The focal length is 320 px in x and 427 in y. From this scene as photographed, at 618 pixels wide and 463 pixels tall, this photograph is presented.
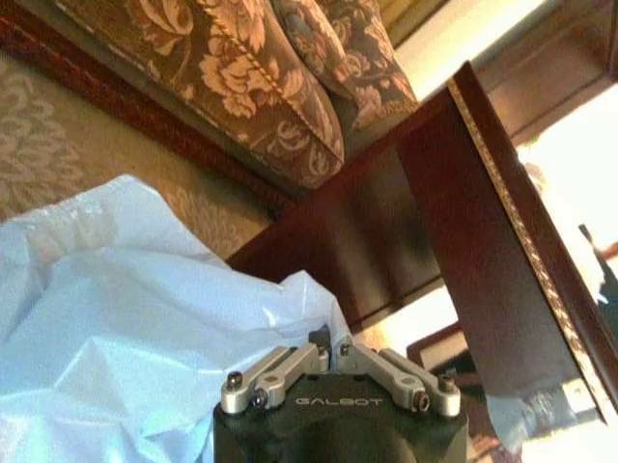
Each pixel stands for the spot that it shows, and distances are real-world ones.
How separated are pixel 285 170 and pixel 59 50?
0.598 metres

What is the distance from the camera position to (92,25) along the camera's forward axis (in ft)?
1.902

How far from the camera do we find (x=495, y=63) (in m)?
2.148

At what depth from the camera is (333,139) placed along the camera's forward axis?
112.3cm

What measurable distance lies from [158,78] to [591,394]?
0.855 m

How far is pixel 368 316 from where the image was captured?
1565 millimetres

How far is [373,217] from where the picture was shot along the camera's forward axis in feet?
2.489

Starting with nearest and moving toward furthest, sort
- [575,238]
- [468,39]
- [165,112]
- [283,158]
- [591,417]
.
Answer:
[591,417]
[575,238]
[165,112]
[283,158]
[468,39]

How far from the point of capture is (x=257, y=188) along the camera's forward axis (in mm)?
1232

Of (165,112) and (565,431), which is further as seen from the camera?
(165,112)

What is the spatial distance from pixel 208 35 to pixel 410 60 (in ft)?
7.999

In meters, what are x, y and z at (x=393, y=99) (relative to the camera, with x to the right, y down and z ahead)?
(0.323, -0.404, 1.255)

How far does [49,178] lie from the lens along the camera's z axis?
2.307 ft

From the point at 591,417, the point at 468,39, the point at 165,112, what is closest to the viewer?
the point at 591,417

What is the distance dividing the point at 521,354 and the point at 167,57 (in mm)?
767

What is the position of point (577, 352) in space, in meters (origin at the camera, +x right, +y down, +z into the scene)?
(0.358, 0.120, 0.421)

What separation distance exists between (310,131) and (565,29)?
209.2 cm

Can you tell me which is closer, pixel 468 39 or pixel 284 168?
pixel 284 168

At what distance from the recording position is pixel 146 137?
3.201ft

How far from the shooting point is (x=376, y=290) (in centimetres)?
121.5

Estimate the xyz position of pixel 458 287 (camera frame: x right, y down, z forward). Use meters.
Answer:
(0.238, 0.066, 0.513)

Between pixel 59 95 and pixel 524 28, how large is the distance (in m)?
2.507

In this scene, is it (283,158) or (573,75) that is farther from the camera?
(573,75)
